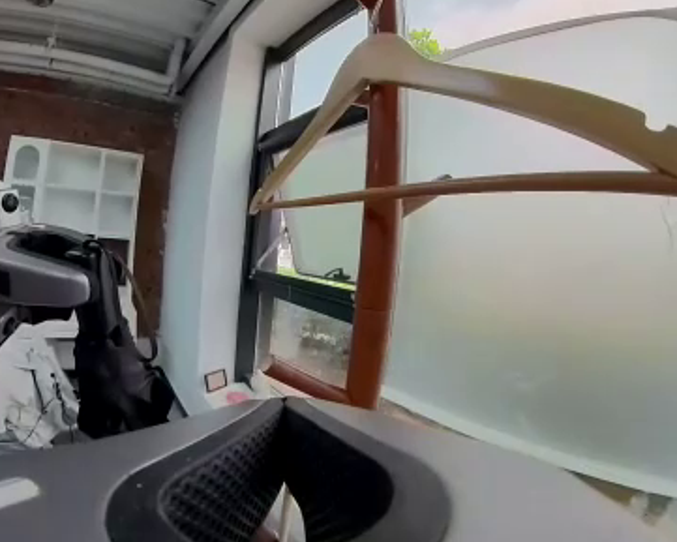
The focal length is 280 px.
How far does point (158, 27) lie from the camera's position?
146.5 cm

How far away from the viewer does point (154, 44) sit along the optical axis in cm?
164.3

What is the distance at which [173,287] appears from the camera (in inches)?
76.28

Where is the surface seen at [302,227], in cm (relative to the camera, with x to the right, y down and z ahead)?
(-20.0, -24.6, 159.6)

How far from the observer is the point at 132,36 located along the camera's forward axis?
1.487m

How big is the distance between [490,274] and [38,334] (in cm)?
233.7

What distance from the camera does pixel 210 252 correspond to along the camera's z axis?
1.497 meters

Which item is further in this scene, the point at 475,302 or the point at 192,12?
the point at 192,12

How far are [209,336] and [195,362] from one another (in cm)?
18.9

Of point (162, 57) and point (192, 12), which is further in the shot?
point (162, 57)

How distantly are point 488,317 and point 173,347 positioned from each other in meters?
2.078

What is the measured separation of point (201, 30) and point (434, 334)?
2.456m

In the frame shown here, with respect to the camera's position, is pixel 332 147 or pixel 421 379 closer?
pixel 421 379

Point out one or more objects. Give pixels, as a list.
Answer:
- umbrella [113,351]
- stand [377,182]

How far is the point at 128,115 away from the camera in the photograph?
184.0 cm

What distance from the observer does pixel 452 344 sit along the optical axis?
921 mm

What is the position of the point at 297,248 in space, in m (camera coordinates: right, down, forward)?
(-0.240, -0.131, 1.644)

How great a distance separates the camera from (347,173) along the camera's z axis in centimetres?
126.7
